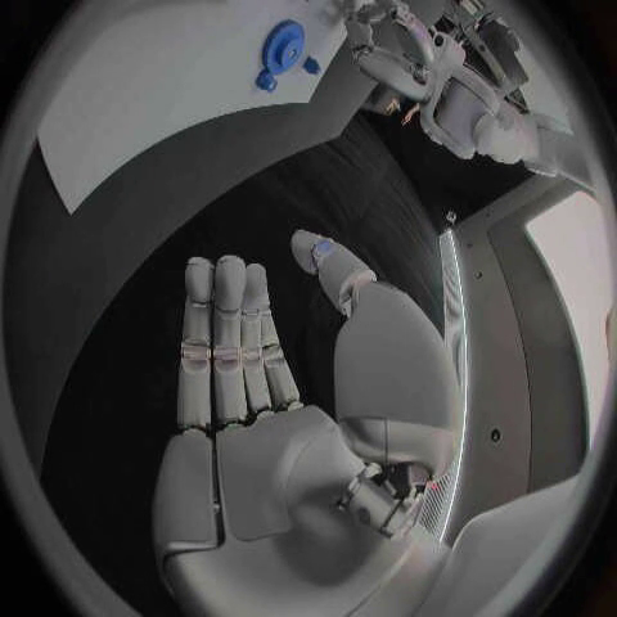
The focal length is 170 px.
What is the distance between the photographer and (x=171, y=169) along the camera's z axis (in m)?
0.14

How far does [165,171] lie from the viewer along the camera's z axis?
139mm

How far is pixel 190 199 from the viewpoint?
219 millimetres

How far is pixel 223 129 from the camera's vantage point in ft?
0.56

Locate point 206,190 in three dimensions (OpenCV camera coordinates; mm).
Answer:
(-162, -155, 239)

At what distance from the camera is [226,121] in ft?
0.54

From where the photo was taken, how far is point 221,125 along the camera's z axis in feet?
0.53

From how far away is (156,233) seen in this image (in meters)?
0.19

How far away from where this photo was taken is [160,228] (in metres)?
0.19

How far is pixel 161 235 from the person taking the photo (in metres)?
0.20
